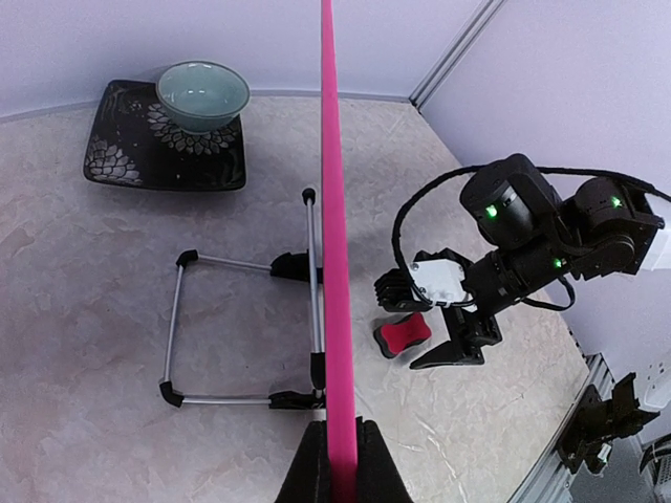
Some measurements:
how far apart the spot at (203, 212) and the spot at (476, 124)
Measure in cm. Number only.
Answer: 63.9
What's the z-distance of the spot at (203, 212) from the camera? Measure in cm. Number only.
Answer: 40.3
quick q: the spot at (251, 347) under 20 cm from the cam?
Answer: nope
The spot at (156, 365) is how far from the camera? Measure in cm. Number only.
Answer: 29.5
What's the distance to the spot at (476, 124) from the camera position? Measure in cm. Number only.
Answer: 76.4
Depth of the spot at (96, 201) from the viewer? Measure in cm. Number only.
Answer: 34.5
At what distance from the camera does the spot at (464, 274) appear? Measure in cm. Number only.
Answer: 34.9
